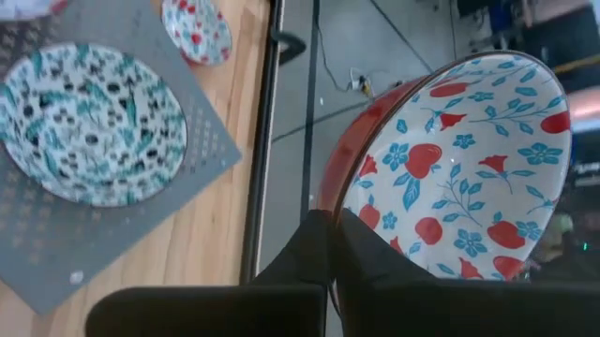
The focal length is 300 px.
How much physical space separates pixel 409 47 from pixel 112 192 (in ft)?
13.151

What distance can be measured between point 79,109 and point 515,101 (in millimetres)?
296

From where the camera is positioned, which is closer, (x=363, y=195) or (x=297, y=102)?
(x=363, y=195)

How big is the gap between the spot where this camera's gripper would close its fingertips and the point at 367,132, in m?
0.035

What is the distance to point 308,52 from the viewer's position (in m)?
2.166

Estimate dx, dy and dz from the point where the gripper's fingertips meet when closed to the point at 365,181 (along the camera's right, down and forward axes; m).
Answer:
(0.021, -0.014, 0.037)

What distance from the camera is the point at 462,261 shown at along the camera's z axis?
0.522 feet

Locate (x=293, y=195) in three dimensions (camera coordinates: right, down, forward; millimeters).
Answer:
(-27, 146, 1830)

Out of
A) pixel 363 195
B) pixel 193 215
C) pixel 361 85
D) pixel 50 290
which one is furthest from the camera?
pixel 361 85

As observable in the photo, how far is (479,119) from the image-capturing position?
0.493 ft

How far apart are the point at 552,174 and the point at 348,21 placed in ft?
9.351

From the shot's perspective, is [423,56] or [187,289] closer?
[187,289]

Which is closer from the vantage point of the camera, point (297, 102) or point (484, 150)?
point (484, 150)

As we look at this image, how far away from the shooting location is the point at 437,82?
123 mm

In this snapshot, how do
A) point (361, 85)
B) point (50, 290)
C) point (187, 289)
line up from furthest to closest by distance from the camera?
point (361, 85)
point (50, 290)
point (187, 289)

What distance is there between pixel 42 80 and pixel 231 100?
1.190 feet

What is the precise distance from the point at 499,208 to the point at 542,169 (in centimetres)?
2.7

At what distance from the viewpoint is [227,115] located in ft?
1.805

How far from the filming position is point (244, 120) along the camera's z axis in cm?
57.5

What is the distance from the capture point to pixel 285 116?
6.207ft

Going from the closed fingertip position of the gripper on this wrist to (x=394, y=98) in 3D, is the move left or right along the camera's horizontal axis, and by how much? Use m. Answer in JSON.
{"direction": "right", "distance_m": 0.022}

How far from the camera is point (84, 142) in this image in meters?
0.245

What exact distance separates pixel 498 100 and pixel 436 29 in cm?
522.9

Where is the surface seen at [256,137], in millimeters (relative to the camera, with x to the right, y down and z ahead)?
(-82, -66, 591)

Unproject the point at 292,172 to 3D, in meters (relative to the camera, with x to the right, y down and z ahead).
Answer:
(-0.039, 0.011, 1.854)

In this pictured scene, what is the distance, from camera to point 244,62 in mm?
596

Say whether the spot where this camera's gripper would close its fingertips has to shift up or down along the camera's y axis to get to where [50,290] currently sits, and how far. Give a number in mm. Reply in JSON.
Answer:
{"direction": "down", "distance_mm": 70}
